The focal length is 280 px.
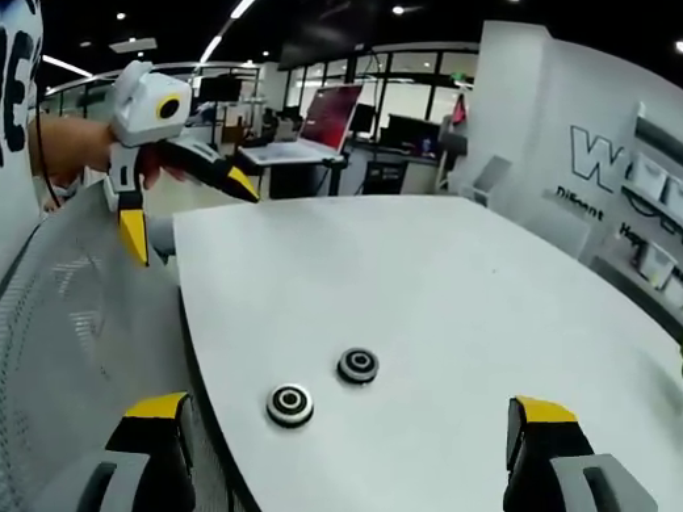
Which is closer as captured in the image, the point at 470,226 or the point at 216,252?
the point at 216,252

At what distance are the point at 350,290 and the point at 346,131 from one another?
0.507 meters

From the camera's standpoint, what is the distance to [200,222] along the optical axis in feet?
1.719

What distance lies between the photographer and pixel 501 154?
6.220ft

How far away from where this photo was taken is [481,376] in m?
0.294

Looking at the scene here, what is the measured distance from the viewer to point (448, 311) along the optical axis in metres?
0.401

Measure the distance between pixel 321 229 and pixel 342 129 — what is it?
1.136ft

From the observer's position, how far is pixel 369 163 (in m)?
2.094

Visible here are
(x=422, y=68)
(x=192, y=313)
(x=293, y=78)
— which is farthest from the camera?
(x=293, y=78)

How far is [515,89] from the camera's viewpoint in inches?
64.60

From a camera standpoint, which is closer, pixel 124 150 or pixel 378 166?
pixel 124 150

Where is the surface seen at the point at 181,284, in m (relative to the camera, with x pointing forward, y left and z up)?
(0.351, 0.230, -0.039)

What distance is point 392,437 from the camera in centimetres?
21.7

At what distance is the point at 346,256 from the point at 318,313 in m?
0.161

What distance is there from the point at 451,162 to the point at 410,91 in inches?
71.30

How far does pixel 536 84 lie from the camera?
4.798ft

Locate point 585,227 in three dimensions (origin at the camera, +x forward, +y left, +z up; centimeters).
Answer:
(139.3, -171.6, 21.4)

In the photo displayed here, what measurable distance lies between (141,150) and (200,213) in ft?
1.191

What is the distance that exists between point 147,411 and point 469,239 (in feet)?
2.459

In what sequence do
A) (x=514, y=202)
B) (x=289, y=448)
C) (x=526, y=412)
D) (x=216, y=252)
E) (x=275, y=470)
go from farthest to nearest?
(x=514, y=202), (x=216, y=252), (x=289, y=448), (x=275, y=470), (x=526, y=412)

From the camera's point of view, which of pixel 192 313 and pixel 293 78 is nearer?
pixel 192 313

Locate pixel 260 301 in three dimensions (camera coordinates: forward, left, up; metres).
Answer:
(0.355, 0.108, -0.060)

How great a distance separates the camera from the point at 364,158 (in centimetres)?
206.7
